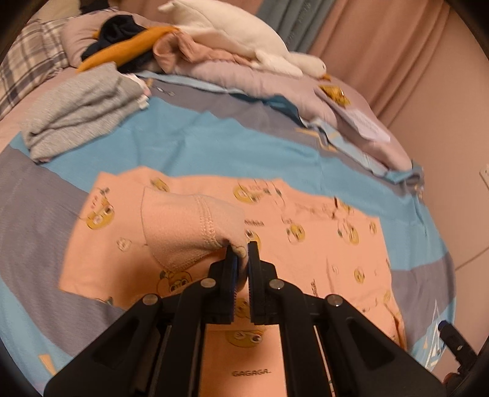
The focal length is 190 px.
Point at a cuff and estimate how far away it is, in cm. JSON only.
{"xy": [189, 232], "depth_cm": 11.3}
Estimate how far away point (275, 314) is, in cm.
6.2
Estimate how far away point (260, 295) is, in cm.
7.0
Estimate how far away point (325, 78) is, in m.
0.82
